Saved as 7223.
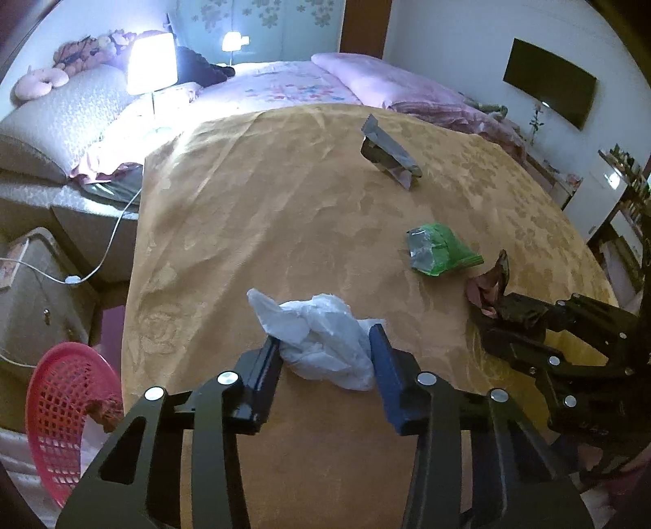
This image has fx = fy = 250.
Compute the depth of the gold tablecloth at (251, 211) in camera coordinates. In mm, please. 180 millimetres
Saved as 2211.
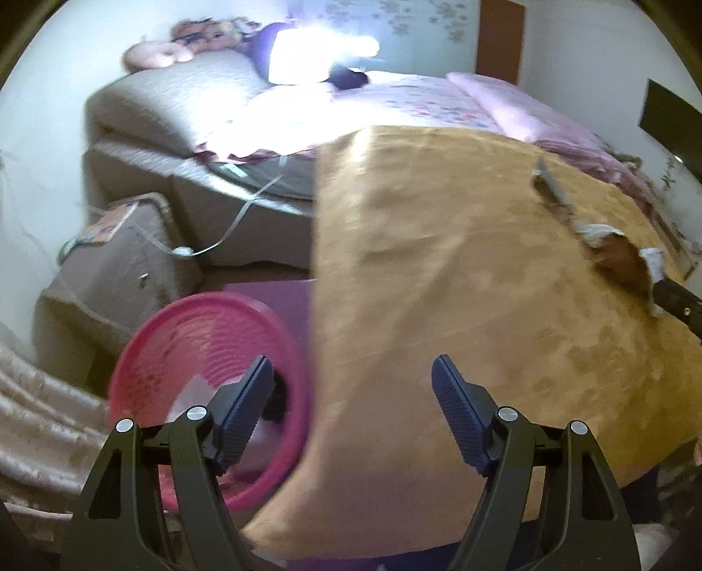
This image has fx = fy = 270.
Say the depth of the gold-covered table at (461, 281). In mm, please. 177 millimetres
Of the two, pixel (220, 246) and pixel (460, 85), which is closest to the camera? pixel (220, 246)
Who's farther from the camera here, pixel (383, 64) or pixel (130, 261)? pixel (383, 64)
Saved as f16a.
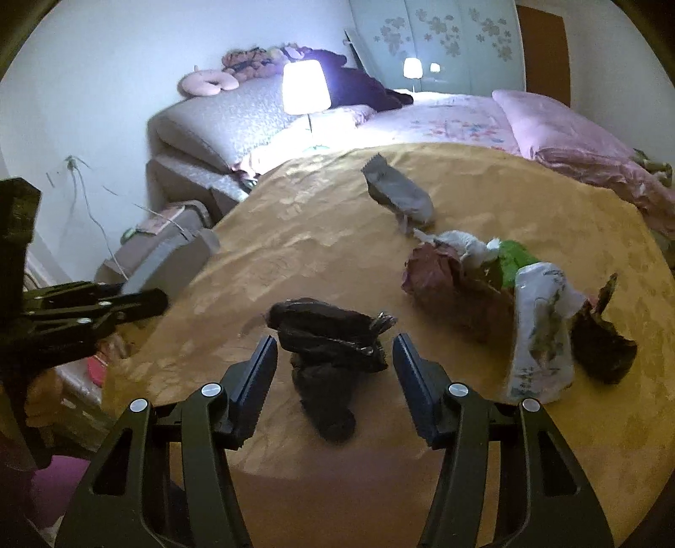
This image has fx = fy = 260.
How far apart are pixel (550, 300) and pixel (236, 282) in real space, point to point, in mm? 228 millimetres
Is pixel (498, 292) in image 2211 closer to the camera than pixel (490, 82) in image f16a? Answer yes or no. yes
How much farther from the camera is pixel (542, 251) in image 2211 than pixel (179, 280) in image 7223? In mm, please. 61 millimetres
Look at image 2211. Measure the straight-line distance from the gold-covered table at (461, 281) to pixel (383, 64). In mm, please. 3696 millimetres
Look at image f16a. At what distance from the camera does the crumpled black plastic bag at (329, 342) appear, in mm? 127 millimetres
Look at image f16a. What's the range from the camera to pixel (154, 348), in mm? 182 millimetres
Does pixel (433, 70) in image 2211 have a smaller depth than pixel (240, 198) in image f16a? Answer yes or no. no
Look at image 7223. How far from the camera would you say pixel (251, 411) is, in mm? 66 millimetres
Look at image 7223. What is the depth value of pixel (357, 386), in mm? 106 millimetres
